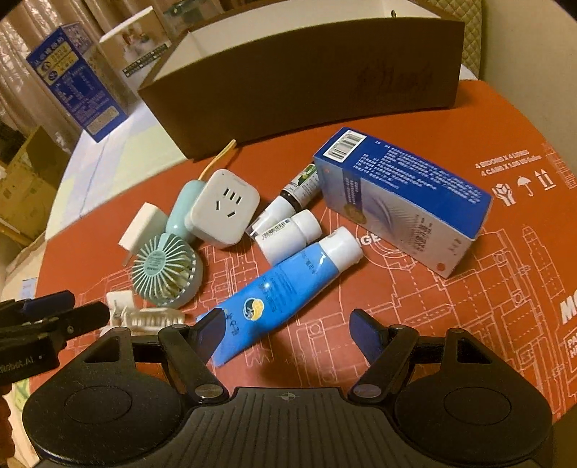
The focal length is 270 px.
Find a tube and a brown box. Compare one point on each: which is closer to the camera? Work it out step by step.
Tube: at (279, 293), depth: about 18.7 cm
Brown box: at (223, 83), depth: about 21.7 cm
Depths: 18.7 < 21.7
Closer to the camera: tube
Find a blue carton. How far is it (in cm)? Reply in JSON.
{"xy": [427, 212], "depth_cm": 13.5}
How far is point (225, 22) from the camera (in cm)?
31.8
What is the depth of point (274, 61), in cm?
20.1
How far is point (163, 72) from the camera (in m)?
0.253
